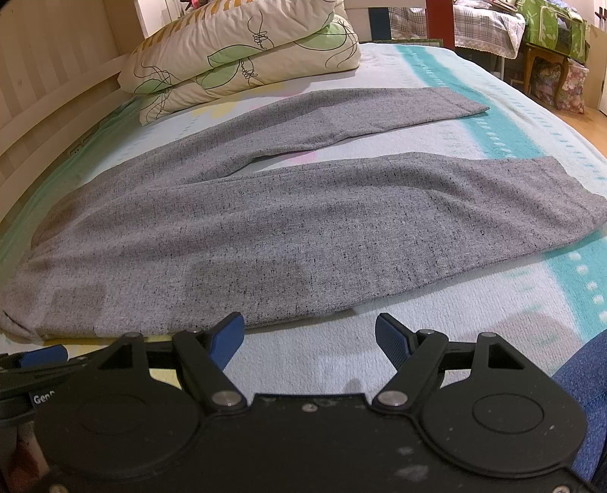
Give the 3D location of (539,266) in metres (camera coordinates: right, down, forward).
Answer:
(0.190, 0.011, 0.181)

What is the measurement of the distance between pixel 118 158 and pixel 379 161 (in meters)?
0.589

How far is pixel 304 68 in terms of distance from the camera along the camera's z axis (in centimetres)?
60.0

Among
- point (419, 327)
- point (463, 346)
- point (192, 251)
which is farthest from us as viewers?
point (192, 251)

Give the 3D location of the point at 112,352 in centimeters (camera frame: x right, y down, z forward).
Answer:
(-6.2, 3.1, 6.8)

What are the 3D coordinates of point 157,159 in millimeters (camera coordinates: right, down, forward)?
(-233, -141, 366)

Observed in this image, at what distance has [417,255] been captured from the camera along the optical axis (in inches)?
8.06

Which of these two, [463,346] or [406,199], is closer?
[463,346]

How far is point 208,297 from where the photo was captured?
0.212 metres

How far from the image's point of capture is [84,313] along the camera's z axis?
215 mm

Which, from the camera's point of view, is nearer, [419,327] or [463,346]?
[463,346]

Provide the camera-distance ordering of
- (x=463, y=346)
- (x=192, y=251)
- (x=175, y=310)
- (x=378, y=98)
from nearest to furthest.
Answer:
(x=463, y=346) → (x=175, y=310) → (x=192, y=251) → (x=378, y=98)

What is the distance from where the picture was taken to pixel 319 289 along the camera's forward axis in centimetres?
20.1

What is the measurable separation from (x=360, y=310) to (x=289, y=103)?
1.205ft

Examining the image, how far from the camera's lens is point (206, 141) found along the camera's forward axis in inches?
15.08

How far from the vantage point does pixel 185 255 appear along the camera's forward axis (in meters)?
0.243

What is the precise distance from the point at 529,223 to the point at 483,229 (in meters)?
0.060

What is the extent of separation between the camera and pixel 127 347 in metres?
0.073

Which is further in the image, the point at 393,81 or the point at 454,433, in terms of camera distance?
the point at 393,81

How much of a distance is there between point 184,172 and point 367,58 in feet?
2.304

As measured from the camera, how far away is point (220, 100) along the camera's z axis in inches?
24.31

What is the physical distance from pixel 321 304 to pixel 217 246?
111mm

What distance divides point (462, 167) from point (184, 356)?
0.287 metres
